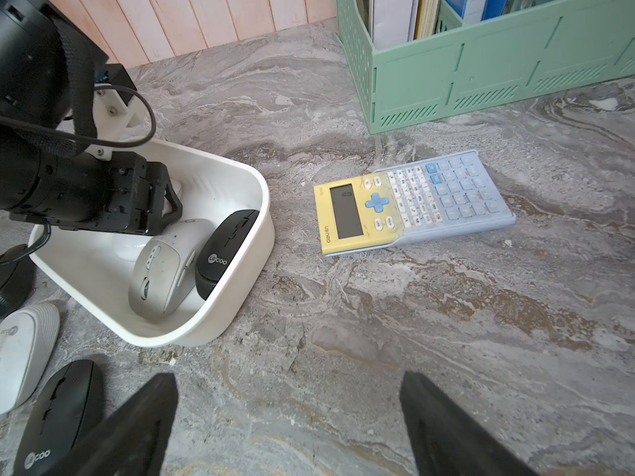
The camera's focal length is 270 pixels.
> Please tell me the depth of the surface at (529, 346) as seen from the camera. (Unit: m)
0.211 metres
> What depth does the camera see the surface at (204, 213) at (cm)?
31.4 centimetres
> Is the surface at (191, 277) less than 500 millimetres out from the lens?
yep
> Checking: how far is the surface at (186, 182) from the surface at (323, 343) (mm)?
239 millimetres
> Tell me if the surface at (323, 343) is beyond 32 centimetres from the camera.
nope
